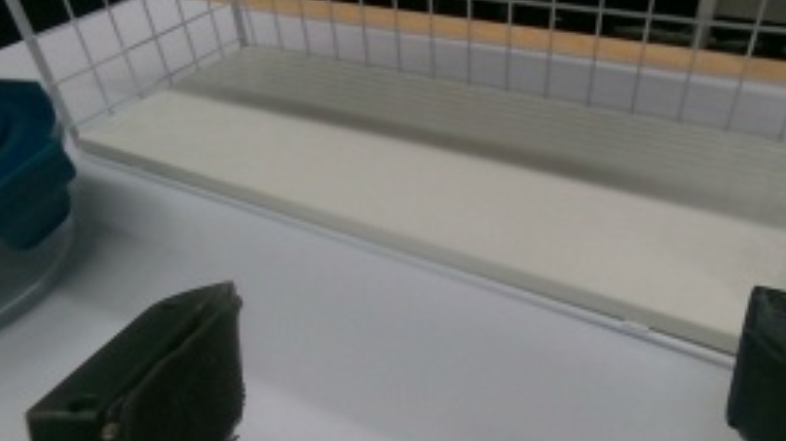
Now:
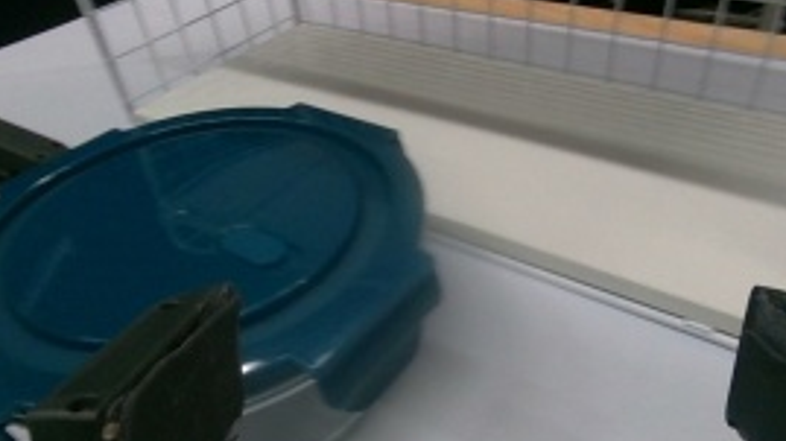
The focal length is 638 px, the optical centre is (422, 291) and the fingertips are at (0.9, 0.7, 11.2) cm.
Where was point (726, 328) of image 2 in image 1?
[664, 328]
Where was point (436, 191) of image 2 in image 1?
[385, 206]
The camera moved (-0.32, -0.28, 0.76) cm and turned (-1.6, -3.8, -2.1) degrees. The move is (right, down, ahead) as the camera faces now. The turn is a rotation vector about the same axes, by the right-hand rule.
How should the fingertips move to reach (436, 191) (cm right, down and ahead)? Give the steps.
Match in image 1: (385, 206)
Lens distortion: small
Corrected for the turn = (385, 206) rotated by (1.6, 3.8, 2.1) degrees = (431, 187)
Disparity in x = 431 - 436 = -5 px, too small to triangulate
Depth ~ 29.4 cm
Right of the camera = (x - centre x) * depth / focal length = (436 - 422) * 29.4 / 638 = 0.6 cm
Down from the camera = (y - centre y) * depth / focal length = (191 - 291) * 29.4 / 638 = -4.6 cm
Offset = (right, down, depth) - fingertips = (0.6, -4.6, 29.4) - (0.9, 0.7, 11.2) = (-0.3, -5.3, 18.2) cm
Is that point where the fingertips would close? no
